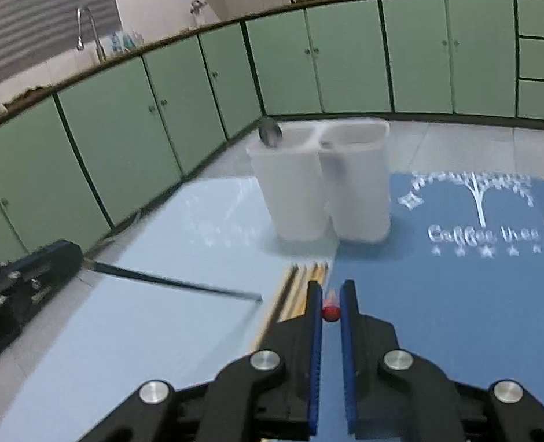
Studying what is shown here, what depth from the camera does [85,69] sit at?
4.355ft

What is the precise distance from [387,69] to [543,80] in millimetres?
888

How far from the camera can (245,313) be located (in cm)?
35.4

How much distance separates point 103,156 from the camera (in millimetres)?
1490

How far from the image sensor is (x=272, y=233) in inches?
17.90

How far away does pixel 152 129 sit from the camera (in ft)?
5.480

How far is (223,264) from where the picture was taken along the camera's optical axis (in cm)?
43.1

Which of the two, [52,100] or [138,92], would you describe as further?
[138,92]

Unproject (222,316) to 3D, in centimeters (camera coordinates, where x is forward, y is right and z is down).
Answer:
(35.9, -5.3, 9.9)

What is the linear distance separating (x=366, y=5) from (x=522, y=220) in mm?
1748

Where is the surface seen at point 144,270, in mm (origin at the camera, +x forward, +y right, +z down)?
(461, -176, 68)

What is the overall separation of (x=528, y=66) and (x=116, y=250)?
2219 mm

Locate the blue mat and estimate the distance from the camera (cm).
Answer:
[444, 319], 28.0 cm

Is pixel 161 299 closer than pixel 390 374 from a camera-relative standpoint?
No

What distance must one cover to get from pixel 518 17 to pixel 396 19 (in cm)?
66.5

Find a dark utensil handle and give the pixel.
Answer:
(177, 283)

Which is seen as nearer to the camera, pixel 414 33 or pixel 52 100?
pixel 52 100

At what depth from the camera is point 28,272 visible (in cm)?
16.1

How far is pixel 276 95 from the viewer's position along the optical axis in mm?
2305
